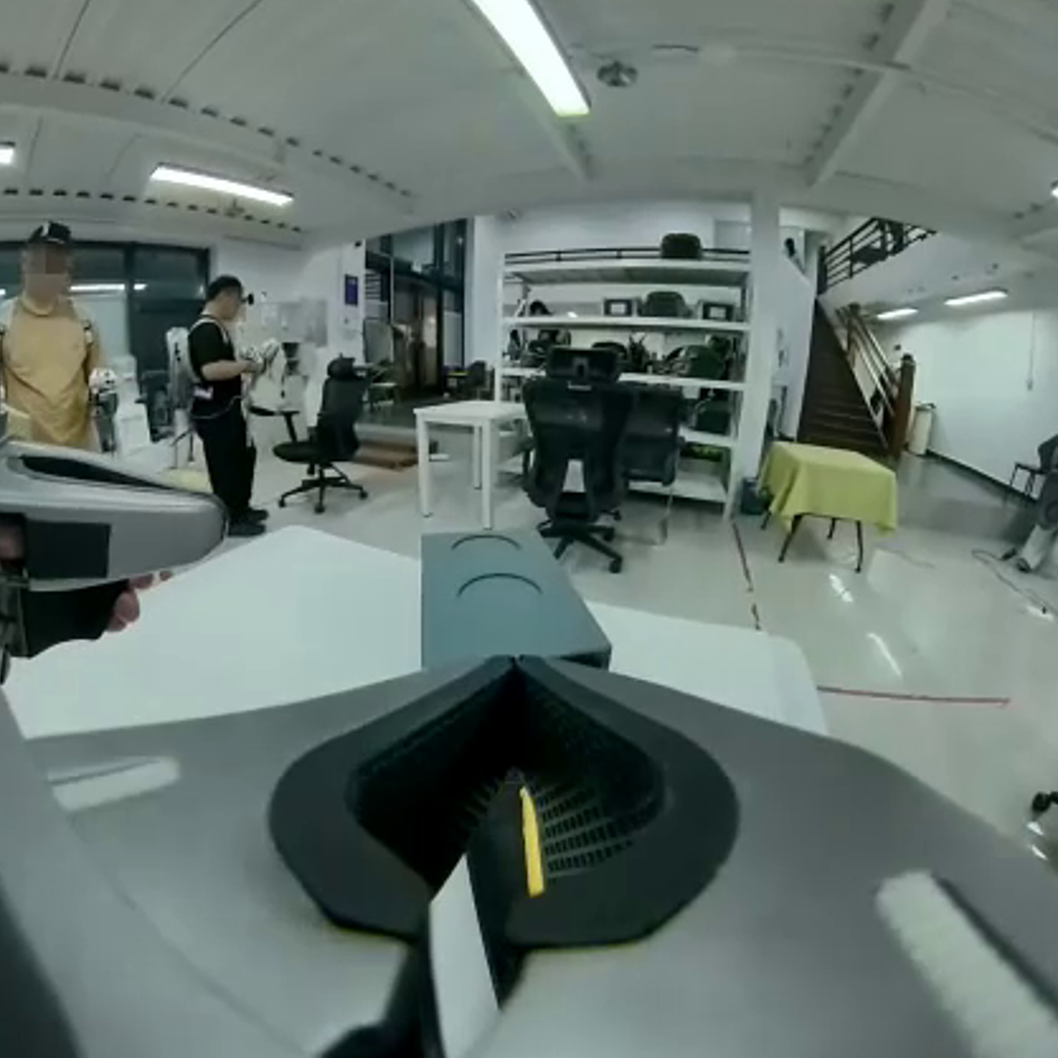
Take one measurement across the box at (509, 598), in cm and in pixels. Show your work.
Actual span: about 15.4 cm
Opposite edges: (423, 601), (583, 597)
Span in the image = sqrt((583 - 423)^2 + (601 - 597)^2) = 160 px
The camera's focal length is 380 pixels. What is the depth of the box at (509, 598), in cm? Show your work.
Depth = focal length * actual span / span in the image = 380 * 15.4 / 160 = 36.6 cm
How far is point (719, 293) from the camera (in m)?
2.926
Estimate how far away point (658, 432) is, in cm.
228.1
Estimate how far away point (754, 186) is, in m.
2.469
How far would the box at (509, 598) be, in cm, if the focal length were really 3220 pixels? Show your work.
Depth = focal length * actual span / span in the image = 3220 * 15.4 / 160 = 309.9 cm
